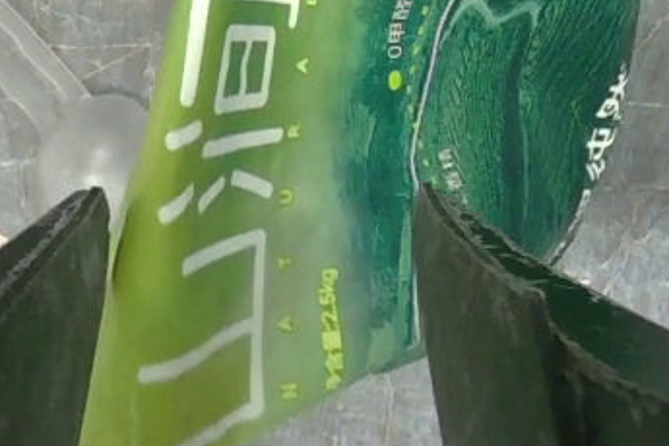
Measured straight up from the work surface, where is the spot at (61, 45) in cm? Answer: 0.0 cm
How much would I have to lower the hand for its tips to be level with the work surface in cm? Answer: 20.1 cm
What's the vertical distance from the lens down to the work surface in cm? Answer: 33.6 cm
